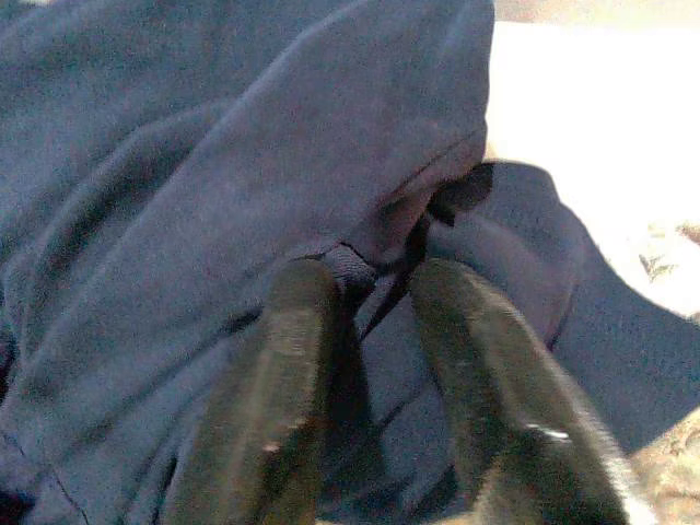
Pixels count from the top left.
camera to the spot at x=213, y=28 distance pls
Give it in inches.
4.9
From the camera, how far is the spot at x=401, y=171, in inches?
4.2
Can you tell me whether the spot at x=346, y=19 or the spot at x=493, y=357 is closer to the camera?
spot at x=493, y=357
